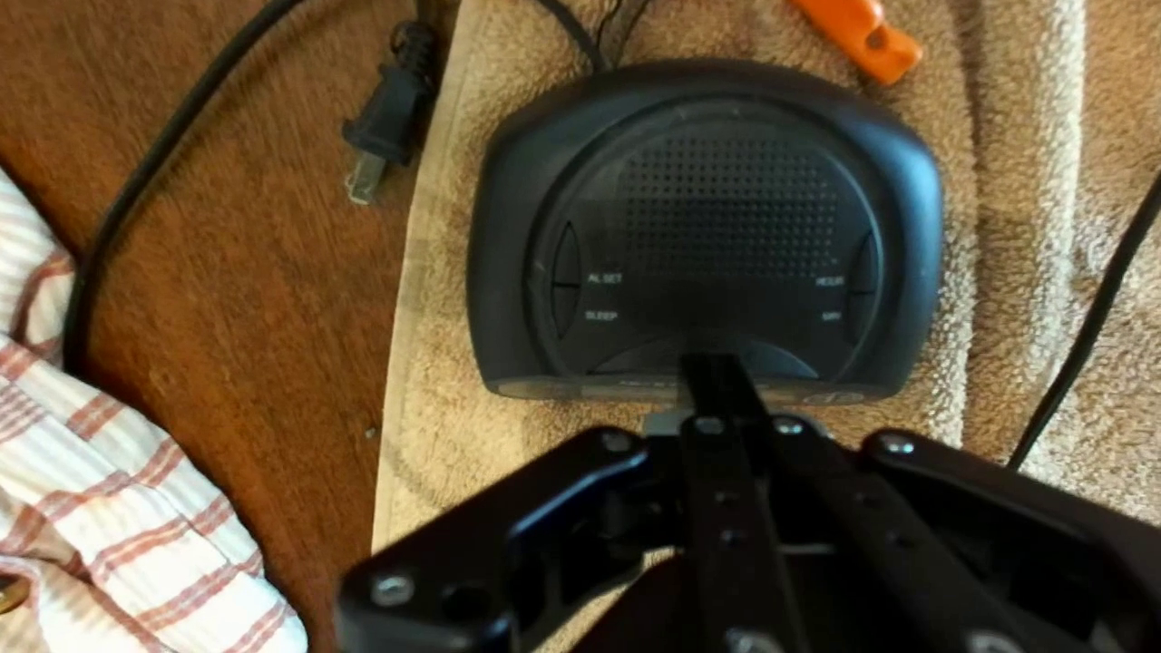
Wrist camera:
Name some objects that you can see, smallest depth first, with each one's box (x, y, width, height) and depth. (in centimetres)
1. black alarm clock: [467, 60, 474, 344]; 18.1 cm
2. orange plastic object: [792, 0, 130, 85]; 18.4 cm
3. beige towel: [375, 0, 786, 547]; 19.1 cm
4. black cord: [537, 0, 73, 73]; 19.2 cm
5. black power plug: [343, 21, 94, 184]; 19.4 cm
6. black cord: [63, 0, 240, 375]; 22.3 cm
7. black cord: [1007, 173, 154, 297]; 22.3 cm
8. striped white cloth: [0, 171, 307, 482]; 22.6 cm

